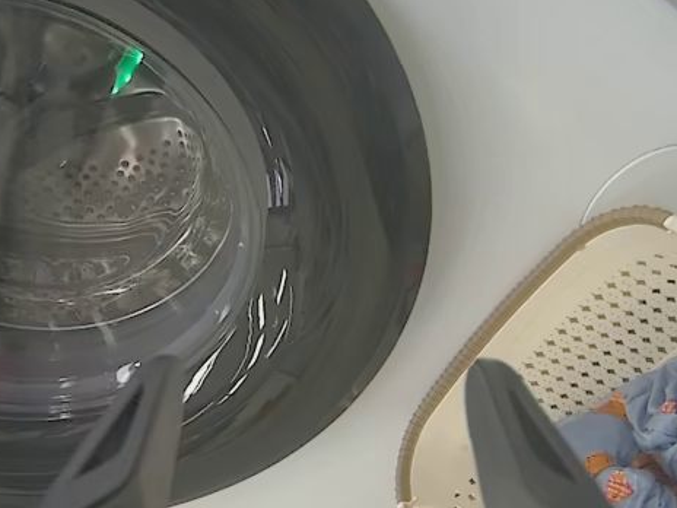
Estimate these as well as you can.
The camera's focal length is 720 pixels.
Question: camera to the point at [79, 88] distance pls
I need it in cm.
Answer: 42.4 cm.

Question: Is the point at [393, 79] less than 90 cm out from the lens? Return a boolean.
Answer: True

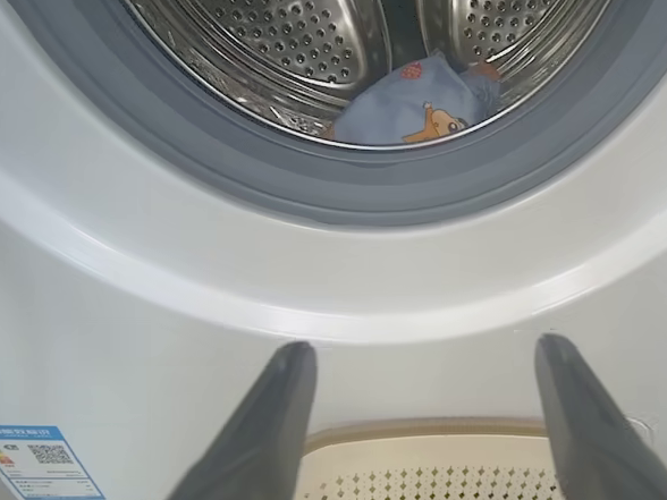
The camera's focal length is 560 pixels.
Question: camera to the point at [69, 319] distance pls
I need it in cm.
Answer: 36.3 cm.

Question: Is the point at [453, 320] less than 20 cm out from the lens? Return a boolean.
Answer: False

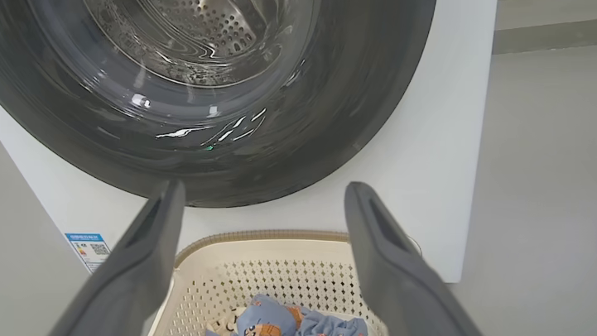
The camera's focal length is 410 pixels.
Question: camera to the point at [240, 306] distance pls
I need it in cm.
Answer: 61.3 cm.

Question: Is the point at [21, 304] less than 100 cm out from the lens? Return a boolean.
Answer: True

